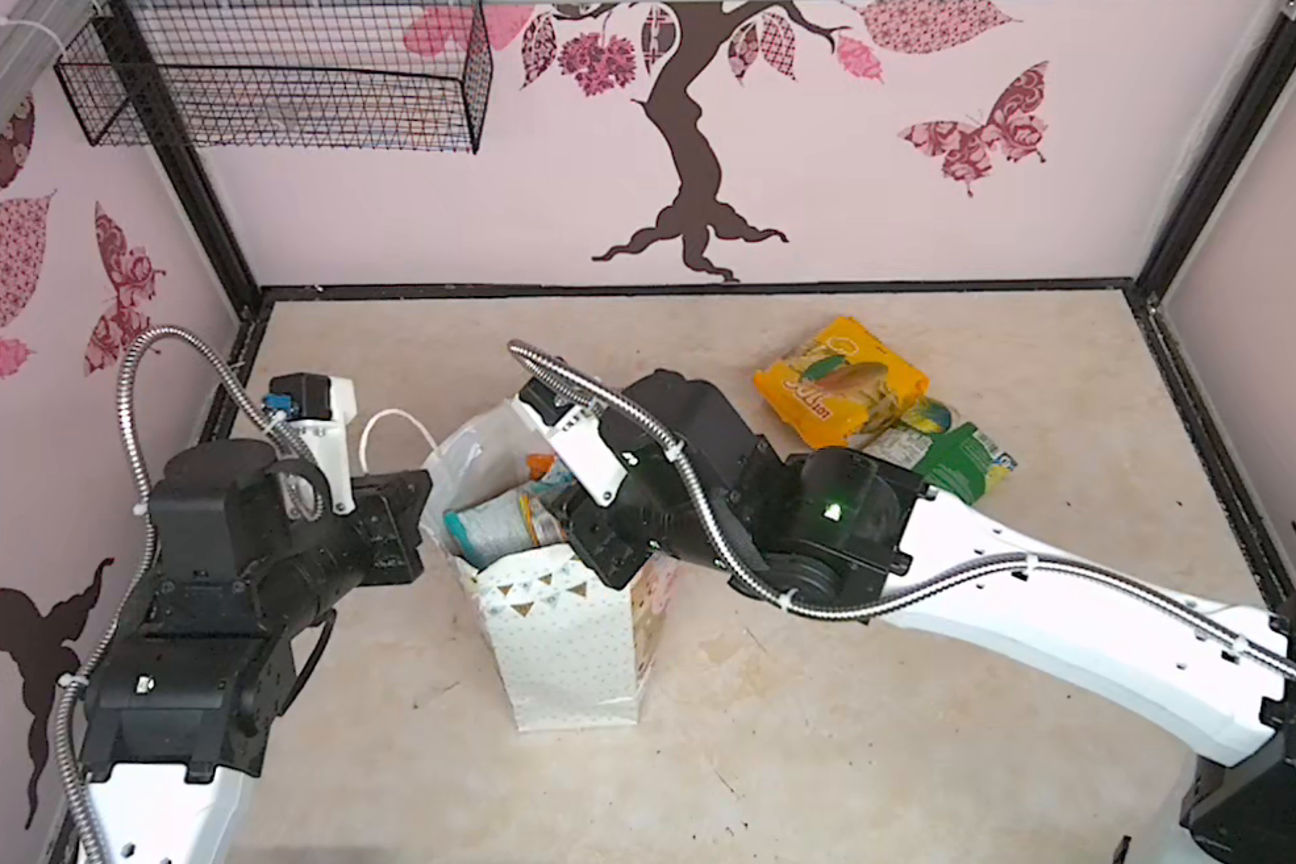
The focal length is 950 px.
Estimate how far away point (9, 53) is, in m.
0.784
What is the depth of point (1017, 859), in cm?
81.6
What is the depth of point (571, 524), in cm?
59.4
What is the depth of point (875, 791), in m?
0.854
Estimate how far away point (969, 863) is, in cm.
80.9
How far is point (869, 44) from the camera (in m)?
1.033
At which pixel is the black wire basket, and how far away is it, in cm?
(386, 45), 96.4 cm
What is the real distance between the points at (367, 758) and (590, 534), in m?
0.420
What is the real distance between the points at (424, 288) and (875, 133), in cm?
61.3
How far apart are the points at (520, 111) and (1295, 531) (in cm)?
96.5
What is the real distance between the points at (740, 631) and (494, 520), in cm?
29.4
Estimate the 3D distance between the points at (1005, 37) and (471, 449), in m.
0.719
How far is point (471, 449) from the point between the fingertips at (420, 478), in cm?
9.3
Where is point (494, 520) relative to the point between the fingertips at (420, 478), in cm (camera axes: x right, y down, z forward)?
4.1, 4.3, 7.9
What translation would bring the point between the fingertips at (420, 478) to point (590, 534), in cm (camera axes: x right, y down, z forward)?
13.5, 2.4, -11.0
